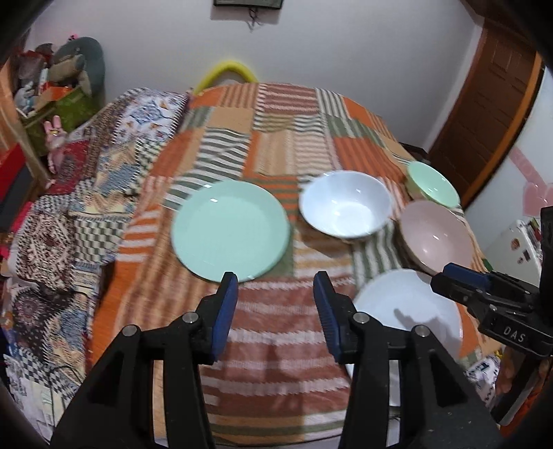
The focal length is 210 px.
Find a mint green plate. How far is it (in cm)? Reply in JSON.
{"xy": [230, 230], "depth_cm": 32.8}
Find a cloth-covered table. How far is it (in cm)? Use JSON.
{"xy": [277, 363], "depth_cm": 21.8}
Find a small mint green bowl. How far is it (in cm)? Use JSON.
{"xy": [433, 185], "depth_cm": 39.0}
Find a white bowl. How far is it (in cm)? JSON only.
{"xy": [346, 204], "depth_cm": 35.9}
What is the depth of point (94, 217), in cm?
34.5
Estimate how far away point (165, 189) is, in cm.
33.8
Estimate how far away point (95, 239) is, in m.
0.33
